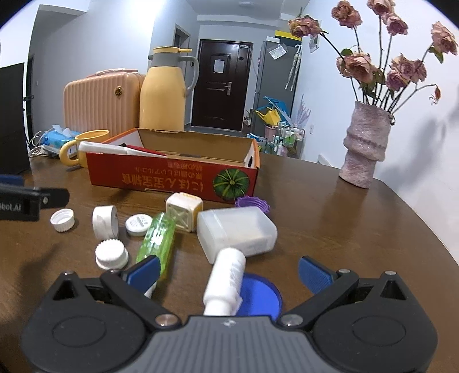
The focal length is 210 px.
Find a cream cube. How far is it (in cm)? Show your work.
Pixel: (184, 211)
Endpoints: (177, 229), (188, 193)
Apparent span = sqrt((188 - 177)^2 + (229 - 193)^2) = 38 px
Actual span ≈ 5.2 cm
Depth = focal length * actual span / apparent span = 210 * 5.2 / 38 = 28.7 cm
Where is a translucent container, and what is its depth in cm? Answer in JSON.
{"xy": [238, 232], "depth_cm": 23.5}
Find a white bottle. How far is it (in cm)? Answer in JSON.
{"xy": [227, 275], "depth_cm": 17.3}
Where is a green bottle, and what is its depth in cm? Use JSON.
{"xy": [158, 241], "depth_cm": 22.2}
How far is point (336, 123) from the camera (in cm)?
121.5
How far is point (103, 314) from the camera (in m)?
0.052
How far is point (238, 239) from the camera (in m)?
0.231
